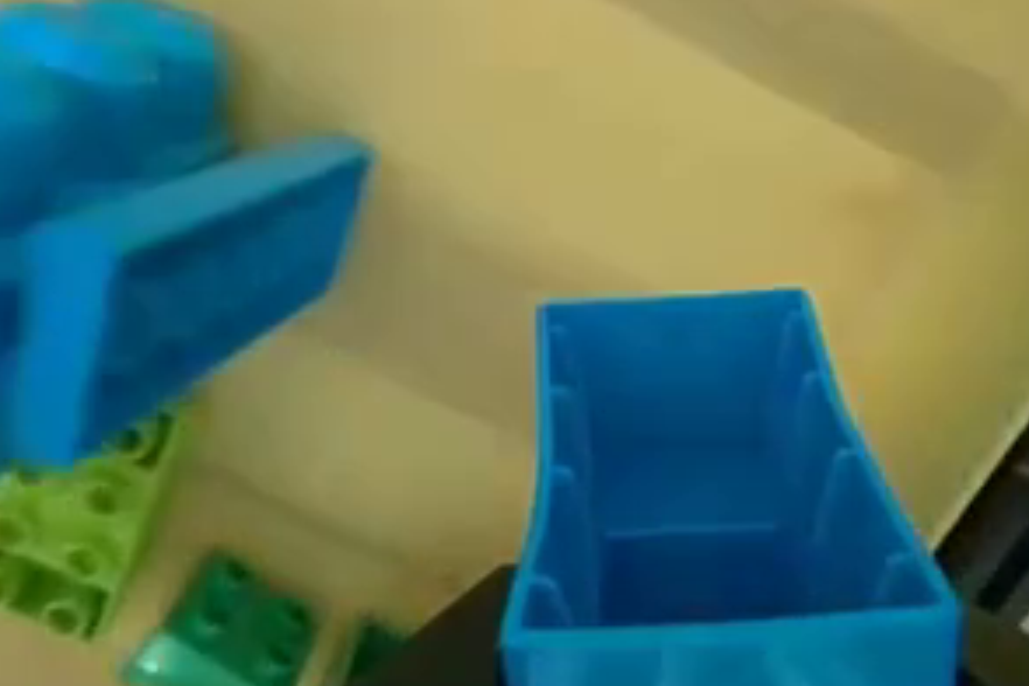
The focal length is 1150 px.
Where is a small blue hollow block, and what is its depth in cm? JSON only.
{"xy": [701, 677], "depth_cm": 7.9}
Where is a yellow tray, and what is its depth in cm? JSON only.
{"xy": [852, 43], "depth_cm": 21.9}
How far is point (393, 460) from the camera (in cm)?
25.5
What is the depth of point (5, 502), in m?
0.235
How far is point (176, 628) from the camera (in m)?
0.237
